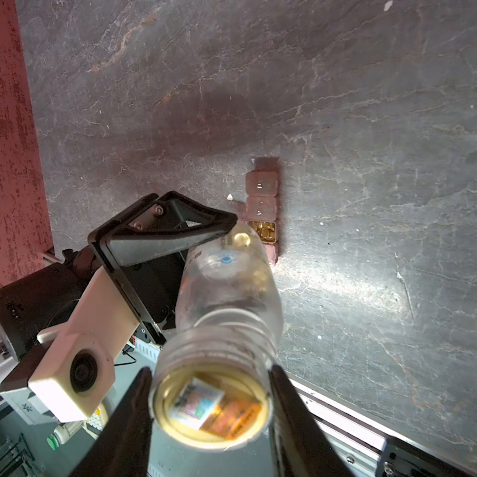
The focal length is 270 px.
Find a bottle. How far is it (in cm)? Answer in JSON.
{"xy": [211, 396], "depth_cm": 8.1}
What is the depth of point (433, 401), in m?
0.307
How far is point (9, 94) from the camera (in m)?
0.612
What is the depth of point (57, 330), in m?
0.158
